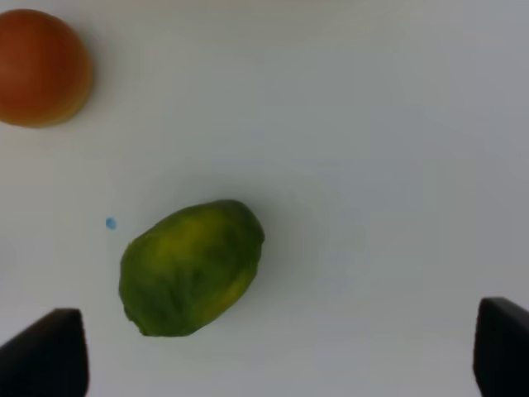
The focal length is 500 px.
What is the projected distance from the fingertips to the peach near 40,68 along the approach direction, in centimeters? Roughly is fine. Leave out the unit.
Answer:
19
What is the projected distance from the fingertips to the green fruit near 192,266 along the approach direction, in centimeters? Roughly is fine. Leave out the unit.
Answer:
12
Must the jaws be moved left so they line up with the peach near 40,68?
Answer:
Yes.
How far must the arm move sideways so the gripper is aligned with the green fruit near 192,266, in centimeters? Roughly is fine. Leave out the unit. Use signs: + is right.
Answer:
-4
